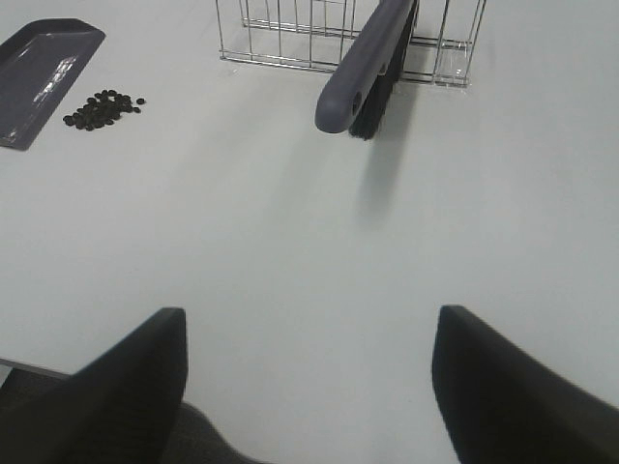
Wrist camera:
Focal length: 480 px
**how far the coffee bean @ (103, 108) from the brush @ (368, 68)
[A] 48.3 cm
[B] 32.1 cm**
[B]

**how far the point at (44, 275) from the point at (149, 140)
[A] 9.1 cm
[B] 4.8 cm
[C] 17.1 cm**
[C]

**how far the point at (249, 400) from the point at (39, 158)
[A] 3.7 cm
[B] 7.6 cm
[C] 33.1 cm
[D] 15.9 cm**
[C]

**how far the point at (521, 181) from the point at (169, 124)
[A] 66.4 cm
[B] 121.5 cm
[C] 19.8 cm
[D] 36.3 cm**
[D]

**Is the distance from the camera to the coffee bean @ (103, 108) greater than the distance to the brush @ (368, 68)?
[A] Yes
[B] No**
[A]

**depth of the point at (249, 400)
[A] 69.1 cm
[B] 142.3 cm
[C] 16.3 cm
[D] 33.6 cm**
[D]

